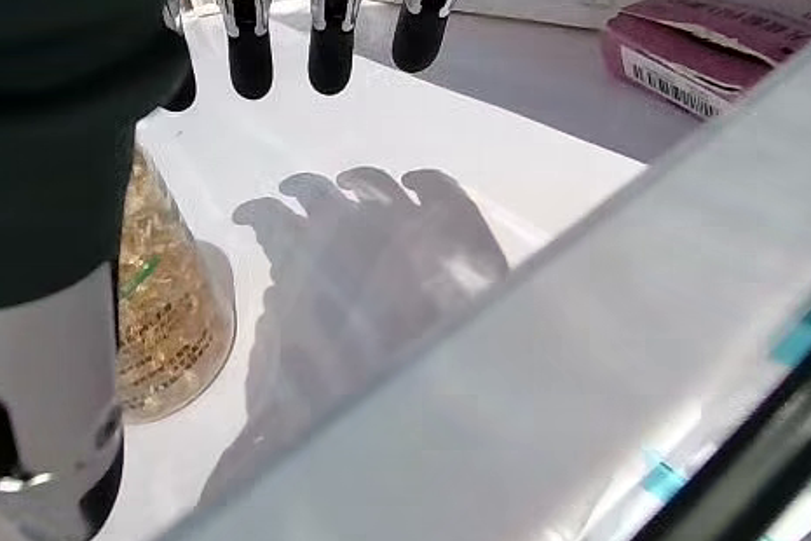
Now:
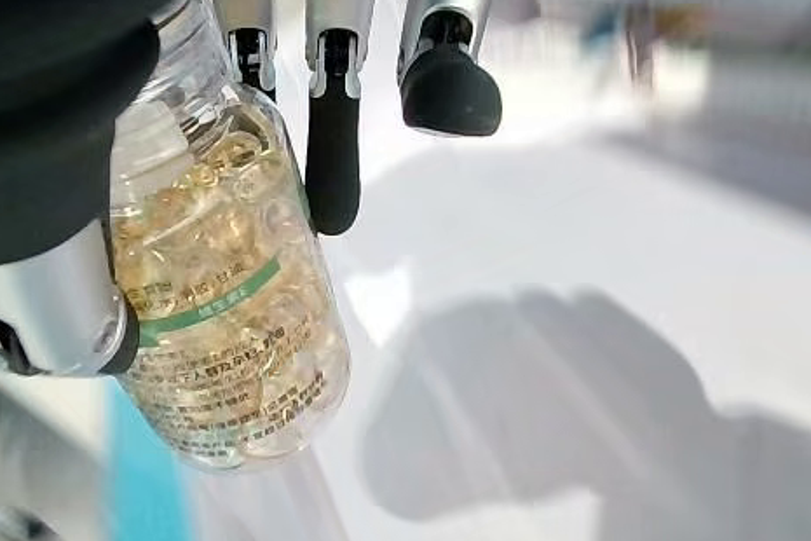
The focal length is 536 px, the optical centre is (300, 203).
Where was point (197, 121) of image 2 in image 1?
moved
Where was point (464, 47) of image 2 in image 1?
moved
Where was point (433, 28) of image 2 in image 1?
on the gripper
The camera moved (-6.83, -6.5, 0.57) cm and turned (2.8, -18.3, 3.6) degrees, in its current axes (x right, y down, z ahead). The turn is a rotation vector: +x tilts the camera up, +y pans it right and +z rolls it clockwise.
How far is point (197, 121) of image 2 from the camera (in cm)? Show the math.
In image 1: it moved, so can't triangulate
Estimated depth ≈ 9.3 cm
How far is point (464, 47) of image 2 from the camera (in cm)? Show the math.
In image 1: it moved, so can't triangulate
Estimated depth ≈ 12.5 cm
